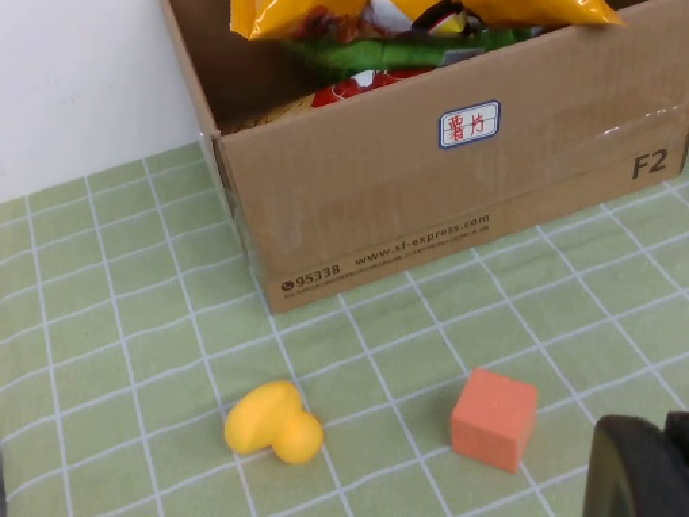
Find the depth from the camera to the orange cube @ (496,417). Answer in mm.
438
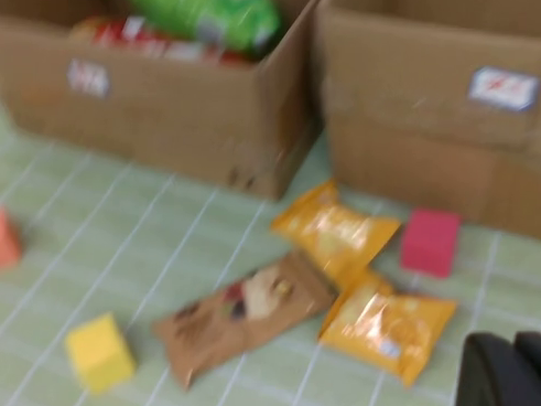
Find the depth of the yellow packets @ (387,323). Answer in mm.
474
